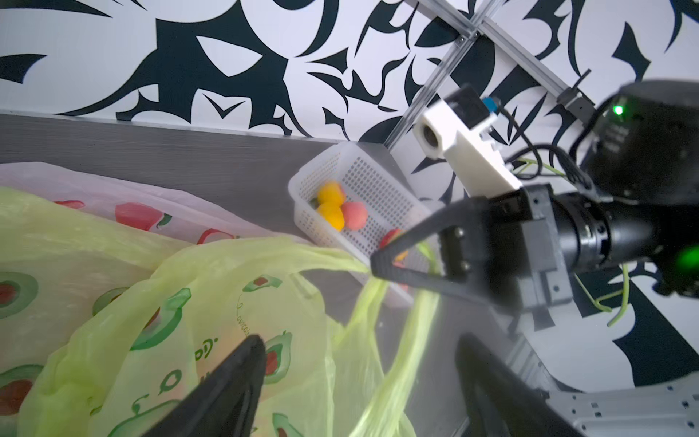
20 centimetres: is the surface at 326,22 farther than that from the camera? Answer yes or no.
yes
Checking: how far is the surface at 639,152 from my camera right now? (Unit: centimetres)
13.9 centimetres
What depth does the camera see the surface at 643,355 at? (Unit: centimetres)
53.4 centimetres
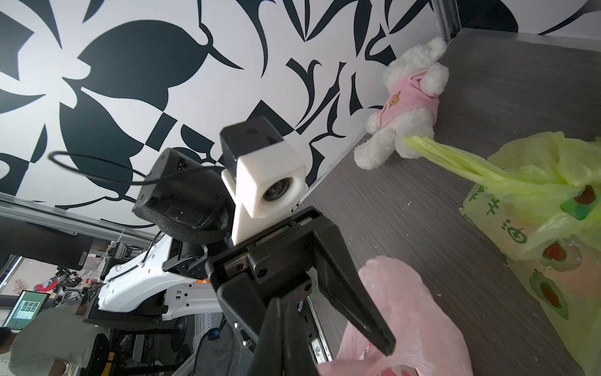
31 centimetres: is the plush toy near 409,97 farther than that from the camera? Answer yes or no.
yes
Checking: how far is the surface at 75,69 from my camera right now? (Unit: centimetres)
40.2 centimetres
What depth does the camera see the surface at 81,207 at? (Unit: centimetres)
56.4 centimetres
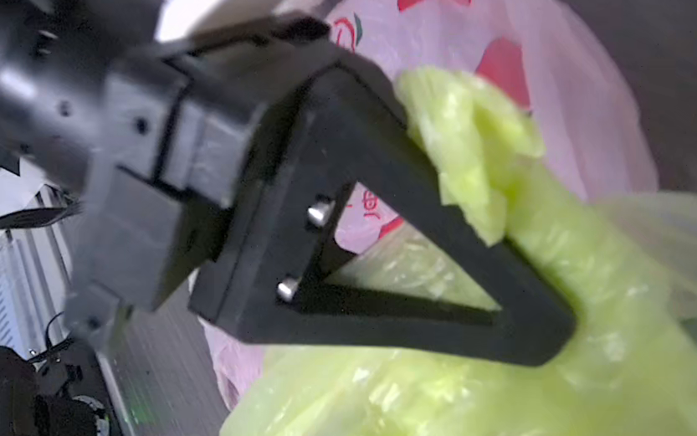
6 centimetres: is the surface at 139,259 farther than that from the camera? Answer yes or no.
yes
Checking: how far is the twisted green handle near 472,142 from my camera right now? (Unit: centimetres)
11.4 centimetres
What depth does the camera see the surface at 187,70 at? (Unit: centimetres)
9.8 centimetres
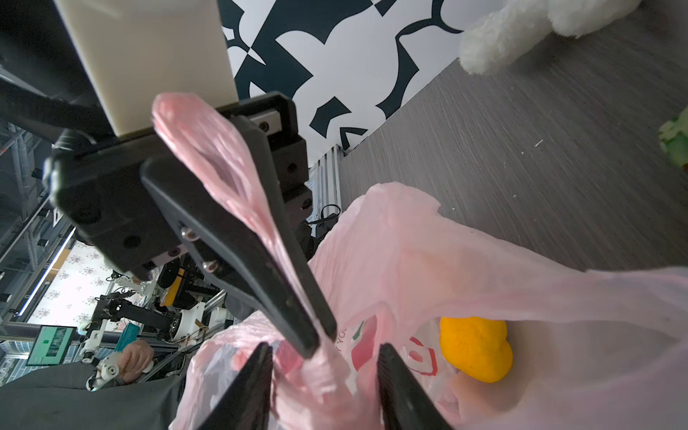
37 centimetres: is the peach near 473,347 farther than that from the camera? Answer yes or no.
no
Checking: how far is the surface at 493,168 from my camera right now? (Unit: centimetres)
32.8 centimetres
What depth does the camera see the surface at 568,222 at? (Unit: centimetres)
25.0 centimetres
